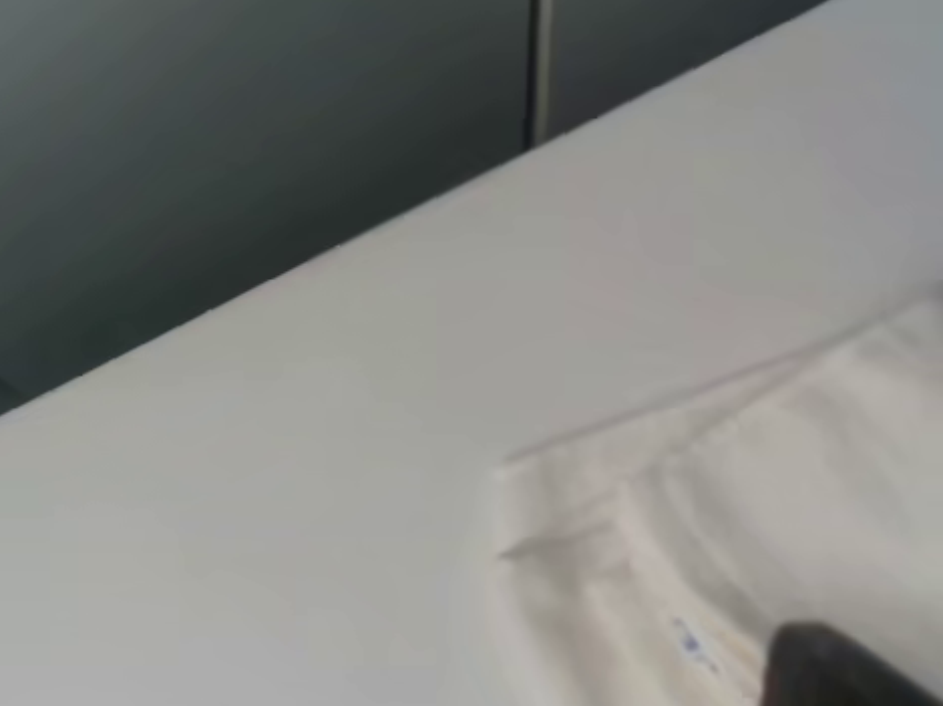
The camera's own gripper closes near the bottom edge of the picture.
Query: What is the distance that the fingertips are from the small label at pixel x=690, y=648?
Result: Around 357 millimeters to the small label at pixel x=690, y=648.
